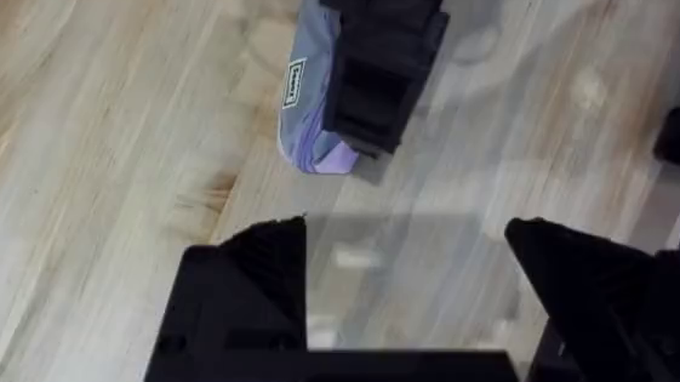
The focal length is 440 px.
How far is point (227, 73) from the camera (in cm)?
41.6
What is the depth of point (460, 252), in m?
0.372
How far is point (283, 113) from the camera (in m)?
0.361
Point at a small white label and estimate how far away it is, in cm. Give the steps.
Pixel: (295, 72)
Edge pixels: (289, 107), (297, 59)
Size in pixels = sqrt((297 - 289)^2 + (107 - 59)^2) = 49 px
True size ≈ 3.9 cm
Depth = focal length * true size / size in pixels = 440 * 3.9 / 49 = 35.0 cm
